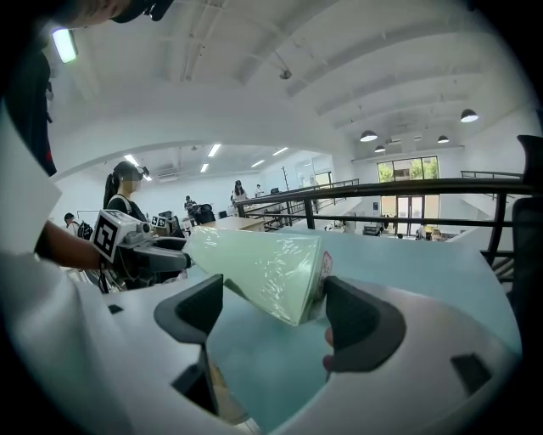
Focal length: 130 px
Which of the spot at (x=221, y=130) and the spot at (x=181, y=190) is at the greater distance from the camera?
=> the spot at (x=181, y=190)
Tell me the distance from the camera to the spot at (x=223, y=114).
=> 204 cm
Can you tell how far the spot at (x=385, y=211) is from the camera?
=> 631 cm
